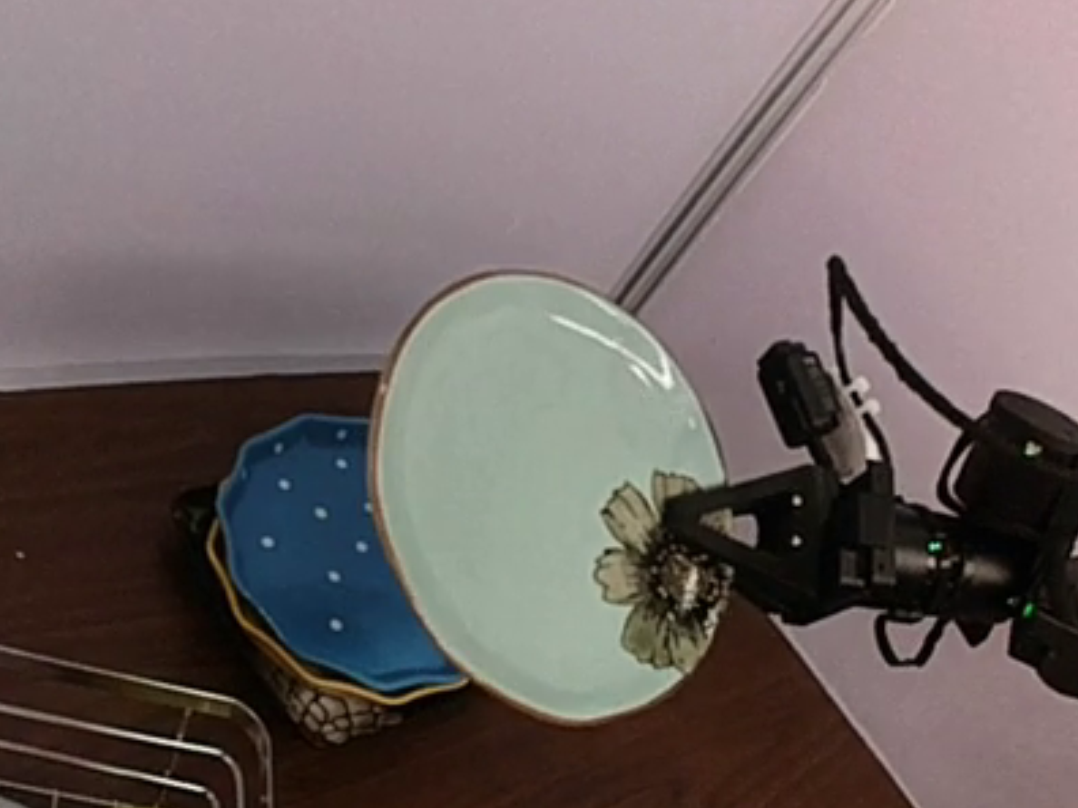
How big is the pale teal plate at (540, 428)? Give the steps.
Physical size ~ 19.4 cm
Opposite edges: (450, 292), (654, 701)
Size in the image = sqrt((654 - 450)**2 + (701 - 292)**2) = 457 px
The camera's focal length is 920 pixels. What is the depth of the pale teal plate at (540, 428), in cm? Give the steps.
Distance from the camera = focal length * physical size / size in the image = 920 * 19.4 / 457 = 39.1 cm
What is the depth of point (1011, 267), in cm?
72.6
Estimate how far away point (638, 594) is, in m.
0.42
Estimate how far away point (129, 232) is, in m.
0.53
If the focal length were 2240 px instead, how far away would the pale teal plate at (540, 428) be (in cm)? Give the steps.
Distance from the camera = focal length * physical size / size in the image = 2240 * 19.4 / 457 = 95.1 cm
